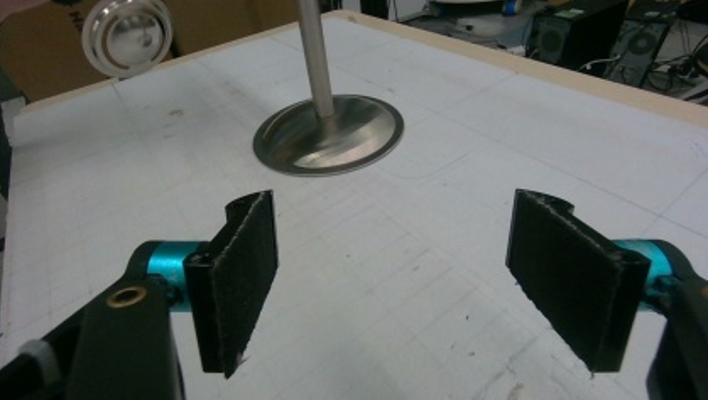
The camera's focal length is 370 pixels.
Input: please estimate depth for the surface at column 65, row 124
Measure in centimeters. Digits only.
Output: 44.6
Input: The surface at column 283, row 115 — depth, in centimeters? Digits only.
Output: 39.0
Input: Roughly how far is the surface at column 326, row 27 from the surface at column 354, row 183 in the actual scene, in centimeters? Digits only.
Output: 42.7
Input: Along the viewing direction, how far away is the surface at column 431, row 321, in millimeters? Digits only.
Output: 199
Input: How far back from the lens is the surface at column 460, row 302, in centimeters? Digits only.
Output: 20.5
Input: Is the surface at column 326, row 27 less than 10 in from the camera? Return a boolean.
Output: False
